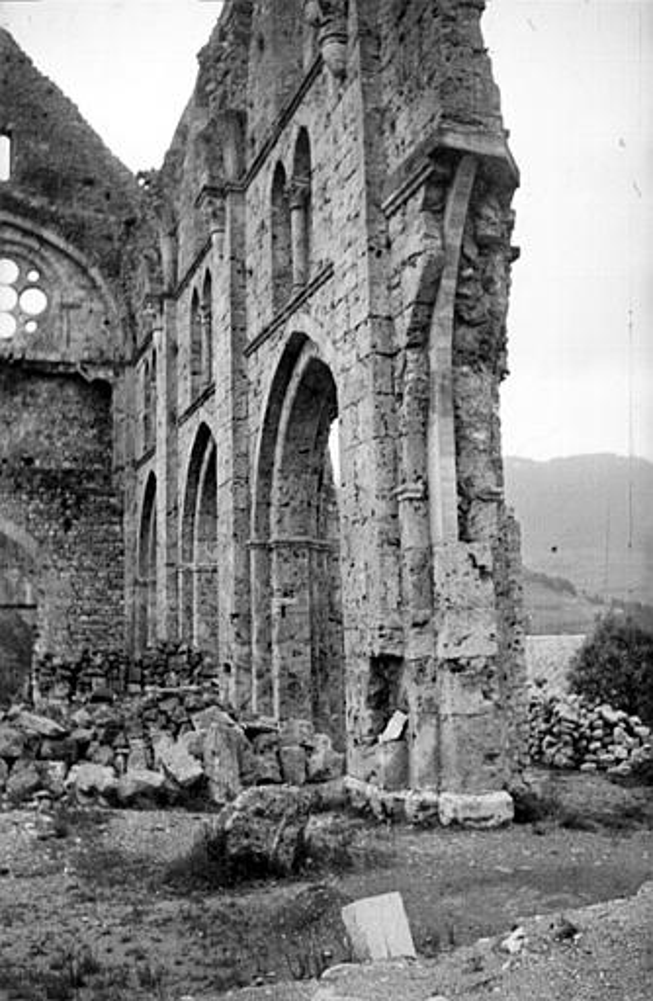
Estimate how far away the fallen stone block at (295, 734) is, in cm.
994.5
